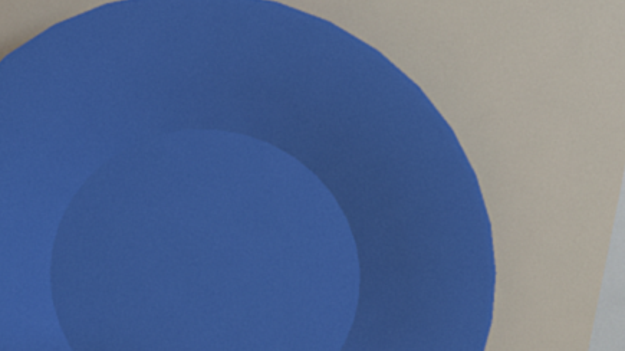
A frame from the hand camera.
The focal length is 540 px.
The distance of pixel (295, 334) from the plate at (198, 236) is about 5.1 centimetres.
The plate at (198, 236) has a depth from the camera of 18.7 centimetres.
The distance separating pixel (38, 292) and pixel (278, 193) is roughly 9.3 centimetres.
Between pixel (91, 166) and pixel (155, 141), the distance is 2.4 centimetres.
